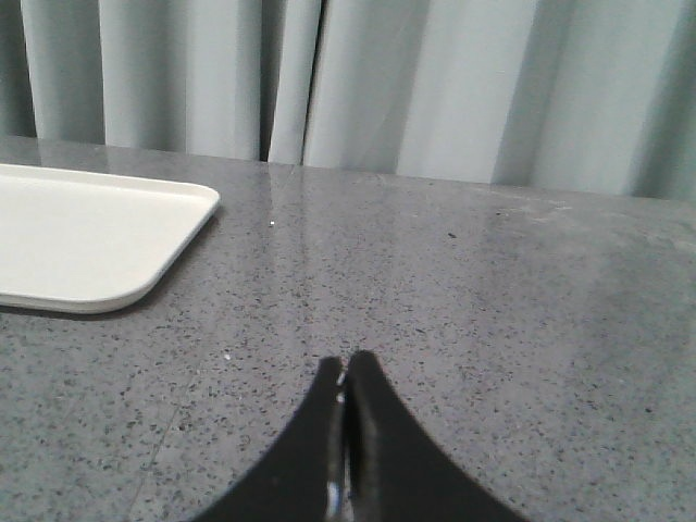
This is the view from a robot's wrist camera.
What's the straight distance from the spot at <397, 410> over to the spot at <221, 484> (centimeters)?
Answer:
15.3 cm
Compare the depth of the spot at <397, 410> and the spot at <324, 337>. Which is farther?
Answer:
the spot at <324, 337>
What distance is the spot at <196, 86> from the camera at (centimeters)?
Answer:
63.6 cm
What's the z-distance of the spot at <563, 336> from the camera (centimeters)?
Answer:
34.0 cm
Depth-wise, the spot at <367, 210> or the spot at <221, 484>: which comes first?
Answer:
the spot at <221, 484>
Quick one: depth of the spot at <244, 22> (centimeters)?
Answer:
59.3 cm
